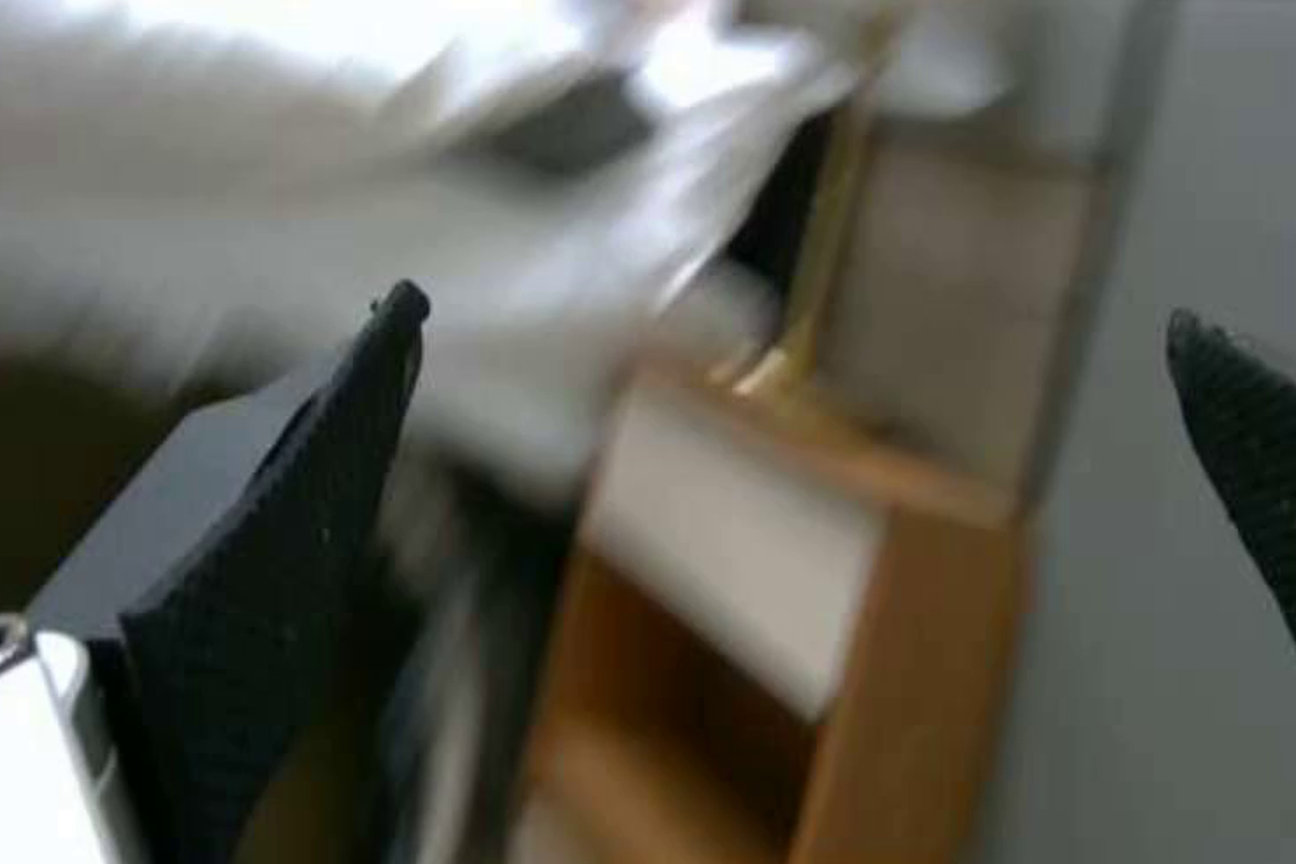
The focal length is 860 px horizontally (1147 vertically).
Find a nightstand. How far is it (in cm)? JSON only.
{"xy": [787, 624], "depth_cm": 80.6}
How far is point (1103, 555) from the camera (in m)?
0.93
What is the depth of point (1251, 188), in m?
0.87
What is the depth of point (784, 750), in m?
1.13
